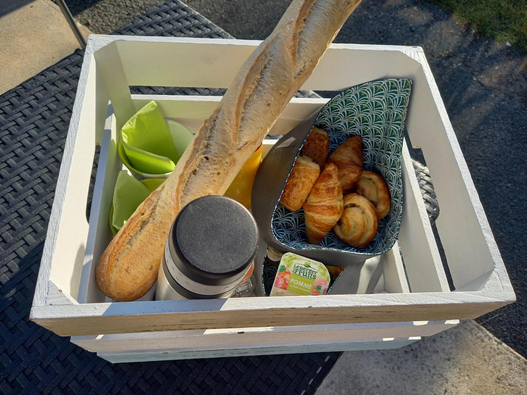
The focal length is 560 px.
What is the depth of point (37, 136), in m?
0.681
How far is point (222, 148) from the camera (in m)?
0.539
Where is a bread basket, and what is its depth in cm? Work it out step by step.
Location: (378, 154)
Endpoints: (282, 250), (400, 78)
Span in the image = √((400 − 282)² + (250 − 78)²) = 209 px
True span ≈ 23.5 cm
Distance from the camera = focal length × true span / span in the image = 560 × 23.5 / 209 = 63.0 cm
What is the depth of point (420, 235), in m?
0.607
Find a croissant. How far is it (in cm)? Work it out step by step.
Location: (323, 204)
Endpoints: (314, 243), (333, 163)
Span in the image = √((333 − 314)² + (243 − 163)²) = 82 px
True span ≈ 8.8 cm
Distance from the camera = focal length × true span / span in the image = 560 × 8.8 / 82 = 60.1 cm
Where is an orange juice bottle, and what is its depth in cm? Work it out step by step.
Location: (245, 179)
Endpoints: (236, 200), (260, 144)
Span in the image = √((260 − 236)² + (200 − 144)²) = 61 px
True span ≈ 7.2 cm
Distance from the camera = focal length × true span / span in the image = 560 × 7.2 / 61 = 66.1 cm
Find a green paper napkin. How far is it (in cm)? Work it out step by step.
Location: (149, 141)
Endpoints: (139, 109), (159, 173)
Span in the image = √((159 − 139)² + (173 − 109)²) = 67 px
True span ≈ 7.4 cm
Distance from the camera = focal length × true span / span in the image = 560 × 7.4 / 67 = 61.9 cm
